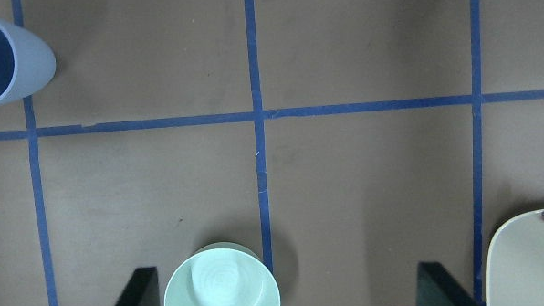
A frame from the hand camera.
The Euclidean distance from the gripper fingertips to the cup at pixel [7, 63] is forty-one centimetres.
